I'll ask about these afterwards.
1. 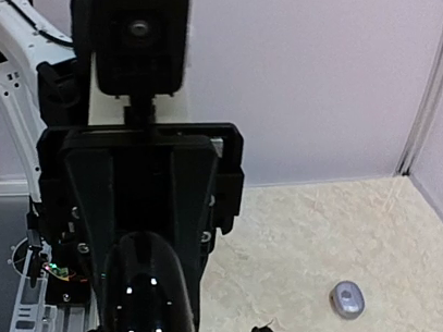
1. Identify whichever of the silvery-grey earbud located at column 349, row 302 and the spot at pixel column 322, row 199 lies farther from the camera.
the spot at pixel column 322, row 199
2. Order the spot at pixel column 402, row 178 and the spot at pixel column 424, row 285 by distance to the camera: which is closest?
the spot at pixel column 424, row 285
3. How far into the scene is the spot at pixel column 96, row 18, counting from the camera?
11.5 centimeters
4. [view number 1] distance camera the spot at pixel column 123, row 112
17.5 centimeters
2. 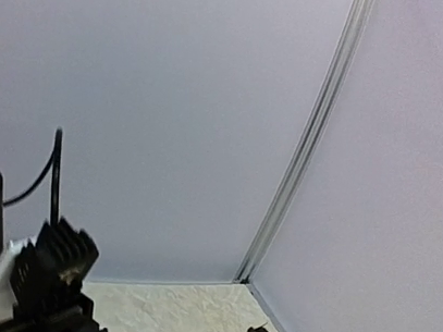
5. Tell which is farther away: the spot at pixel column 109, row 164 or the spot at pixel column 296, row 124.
the spot at pixel column 296, row 124
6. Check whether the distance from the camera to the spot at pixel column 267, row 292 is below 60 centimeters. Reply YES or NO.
NO
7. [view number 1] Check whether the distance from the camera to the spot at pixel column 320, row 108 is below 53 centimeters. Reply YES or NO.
NO
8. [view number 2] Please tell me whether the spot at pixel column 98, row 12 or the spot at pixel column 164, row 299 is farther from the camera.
the spot at pixel column 164, row 299
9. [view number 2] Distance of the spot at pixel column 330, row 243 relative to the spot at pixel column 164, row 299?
36.6 centimeters
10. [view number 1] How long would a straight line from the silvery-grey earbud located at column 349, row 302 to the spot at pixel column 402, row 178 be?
43.6 centimeters
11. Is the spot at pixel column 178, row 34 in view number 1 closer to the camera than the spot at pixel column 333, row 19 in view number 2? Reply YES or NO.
YES
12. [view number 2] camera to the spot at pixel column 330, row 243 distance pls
75.8 centimeters
